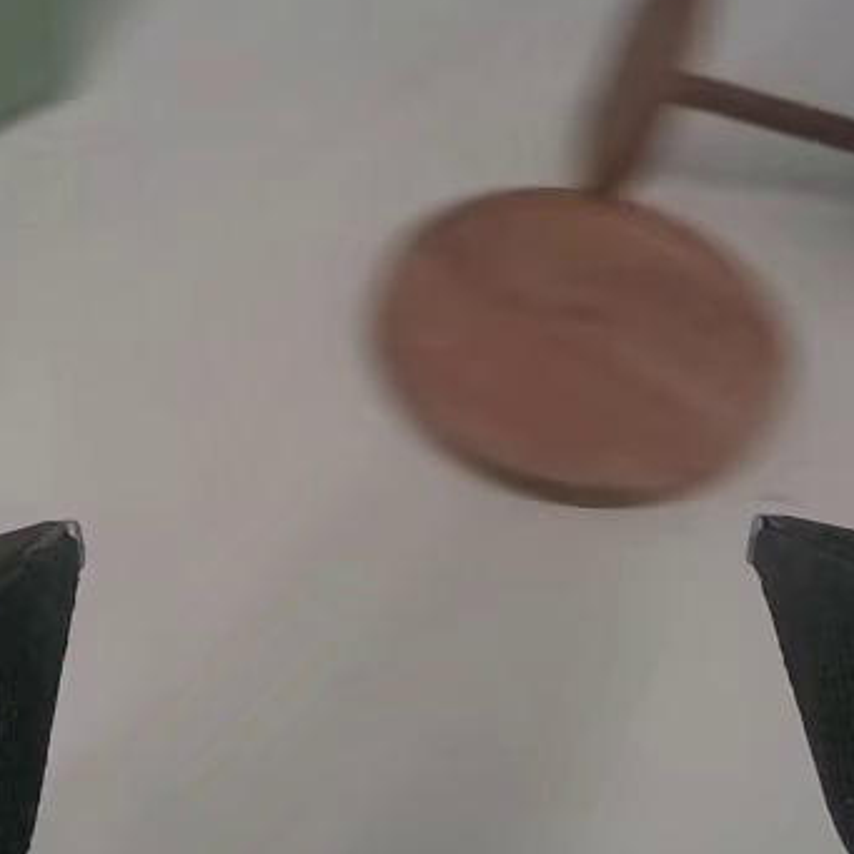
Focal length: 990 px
<question>Before I do anything, I need to know how wide the bare disc at <574, 341> is. [cm] No need to be exact.</question>
<answer>~13 centimeters</answer>
